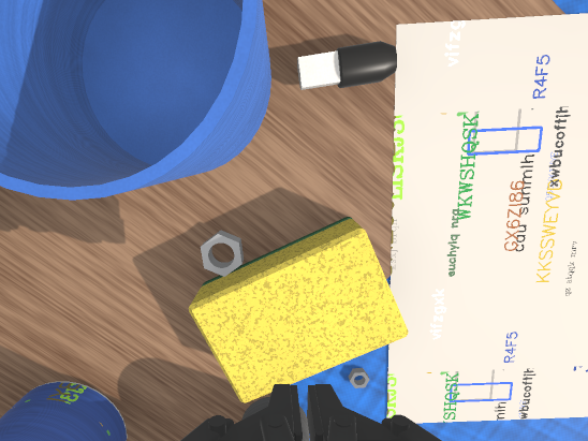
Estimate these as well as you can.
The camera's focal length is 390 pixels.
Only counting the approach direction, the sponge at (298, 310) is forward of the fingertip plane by 0.053 meters.
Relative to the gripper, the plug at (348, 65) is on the right.
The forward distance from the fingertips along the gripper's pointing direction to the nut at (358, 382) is 0.086 meters.
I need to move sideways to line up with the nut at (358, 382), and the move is 0.039 meters right.
